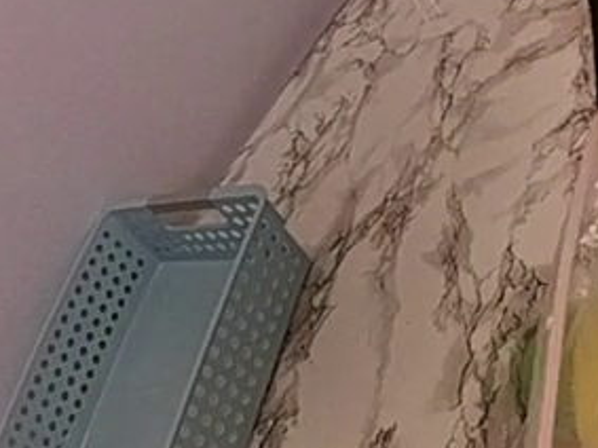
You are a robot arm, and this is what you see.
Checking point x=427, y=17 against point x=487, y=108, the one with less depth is point x=487, y=108.
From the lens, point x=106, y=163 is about 0.663m away.
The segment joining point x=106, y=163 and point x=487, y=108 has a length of 0.353m.
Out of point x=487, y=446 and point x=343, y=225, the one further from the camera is point x=343, y=225.
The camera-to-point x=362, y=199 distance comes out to 0.602m.
